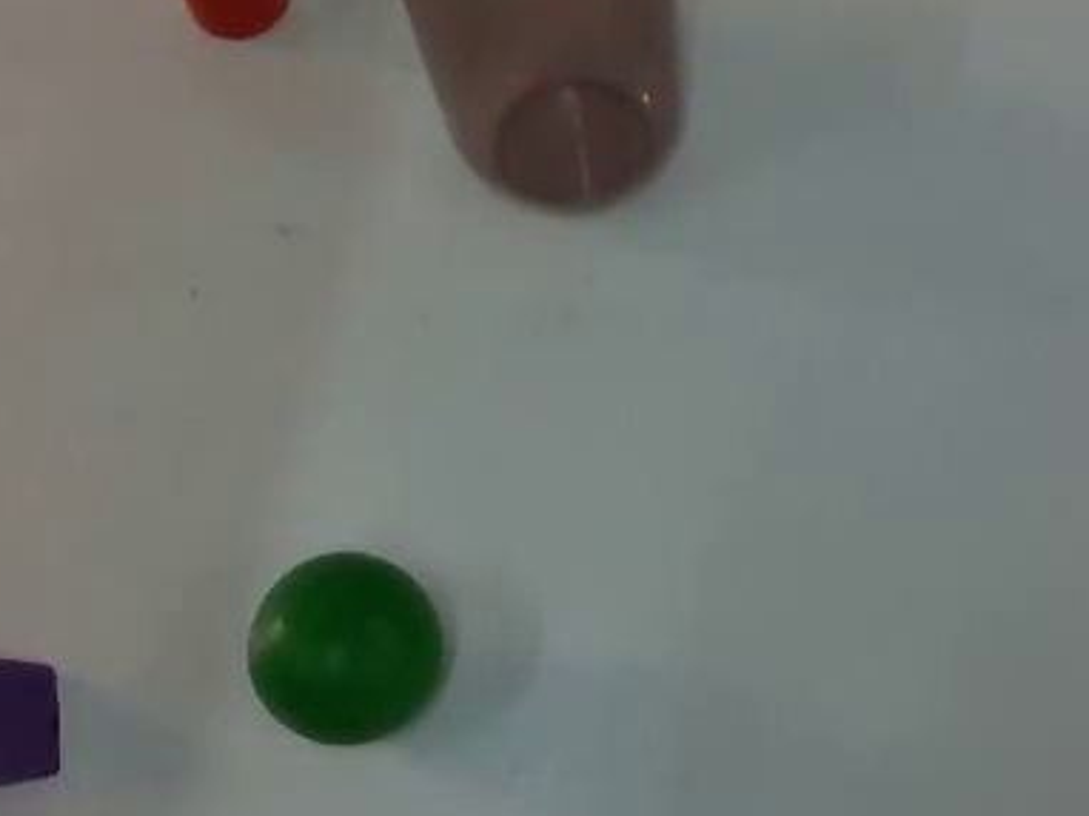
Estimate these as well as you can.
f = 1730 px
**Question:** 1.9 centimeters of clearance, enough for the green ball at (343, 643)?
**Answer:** No

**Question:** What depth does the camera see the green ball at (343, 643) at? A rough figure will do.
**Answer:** 15 inches

